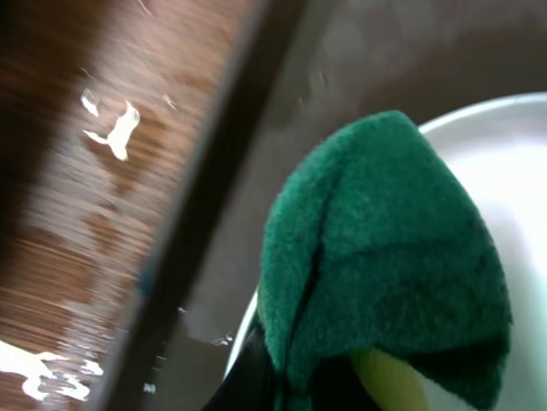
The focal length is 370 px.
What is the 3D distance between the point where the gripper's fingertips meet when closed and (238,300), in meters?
0.026

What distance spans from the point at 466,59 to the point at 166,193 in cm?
10.4

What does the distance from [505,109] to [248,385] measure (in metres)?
0.108

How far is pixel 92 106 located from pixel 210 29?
0.137ft

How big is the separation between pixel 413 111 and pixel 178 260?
8.7cm

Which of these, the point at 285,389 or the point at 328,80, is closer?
the point at 285,389

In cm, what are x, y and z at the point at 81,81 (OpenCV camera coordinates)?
(-5.6, -3.6, 11.2)

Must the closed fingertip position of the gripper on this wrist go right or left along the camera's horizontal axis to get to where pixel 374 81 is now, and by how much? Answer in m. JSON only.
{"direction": "right", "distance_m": 0.027}

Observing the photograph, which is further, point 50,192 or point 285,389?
point 50,192

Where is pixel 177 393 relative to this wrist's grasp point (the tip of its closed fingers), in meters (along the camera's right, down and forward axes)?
(-0.035, 0.024, 0.020)

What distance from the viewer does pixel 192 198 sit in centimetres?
11.4

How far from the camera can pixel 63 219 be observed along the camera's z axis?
11.2 centimetres

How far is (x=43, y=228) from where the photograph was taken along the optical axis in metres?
0.112

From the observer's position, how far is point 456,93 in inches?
4.57

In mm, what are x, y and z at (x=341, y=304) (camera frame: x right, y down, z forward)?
(15, 22, 80)

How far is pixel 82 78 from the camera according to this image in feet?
0.366

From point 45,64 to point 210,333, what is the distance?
3.67 inches

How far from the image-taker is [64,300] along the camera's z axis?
113mm

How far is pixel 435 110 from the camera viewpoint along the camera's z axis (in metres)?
0.116

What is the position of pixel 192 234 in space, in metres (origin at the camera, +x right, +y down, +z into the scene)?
(-0.024, 0.009, 0.114)

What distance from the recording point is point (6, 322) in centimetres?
11.2

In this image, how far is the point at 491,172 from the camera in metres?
0.112

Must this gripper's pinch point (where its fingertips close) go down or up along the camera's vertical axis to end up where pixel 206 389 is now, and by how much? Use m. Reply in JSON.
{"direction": "down", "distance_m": 0.023}

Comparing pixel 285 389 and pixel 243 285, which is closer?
pixel 285 389
